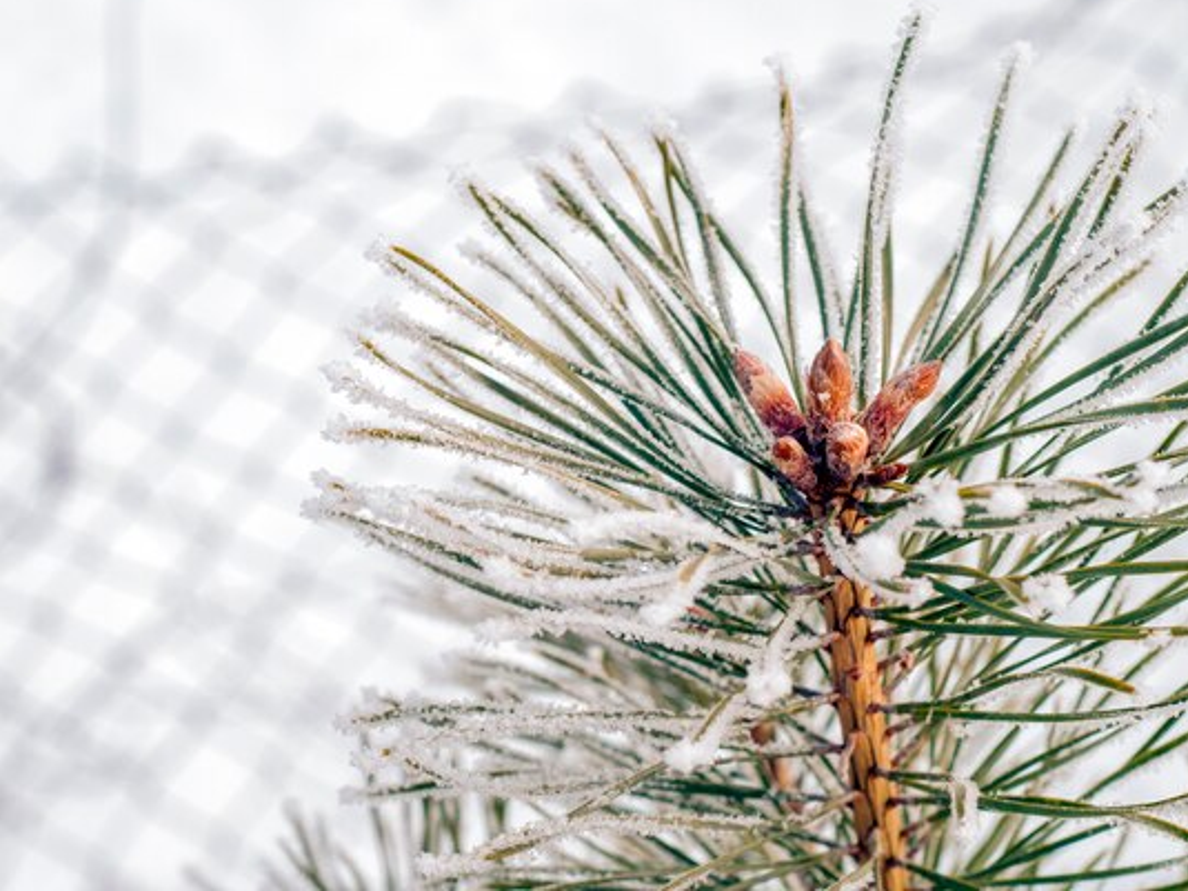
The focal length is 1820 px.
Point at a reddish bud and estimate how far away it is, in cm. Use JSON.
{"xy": [898, 403], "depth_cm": 19.8}
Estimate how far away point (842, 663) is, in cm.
20.5
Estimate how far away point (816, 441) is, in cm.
20.0
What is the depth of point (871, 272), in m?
0.199
